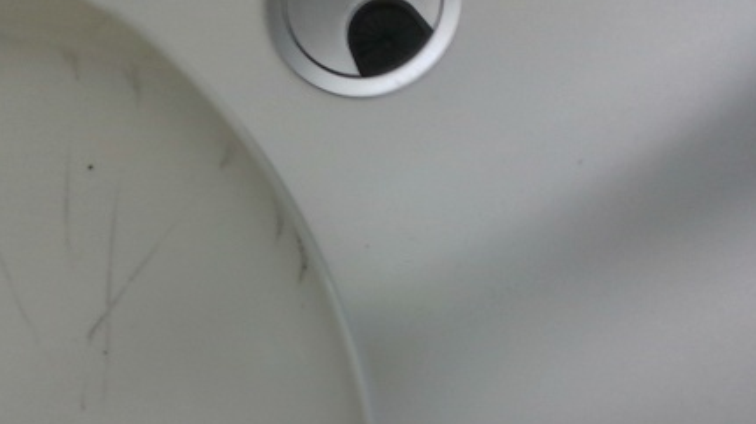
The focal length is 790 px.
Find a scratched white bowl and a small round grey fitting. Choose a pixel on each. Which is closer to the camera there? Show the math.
Scratched white bowl: pixel (79, 391), depth: about 14.1 cm
Small round grey fitting: pixel (360, 23), depth: about 23.4 cm
Depths: 14.1 < 23.4
Closer to the camera: scratched white bowl
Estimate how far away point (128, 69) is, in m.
0.138
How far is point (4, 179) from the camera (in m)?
0.141
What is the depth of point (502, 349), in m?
0.224
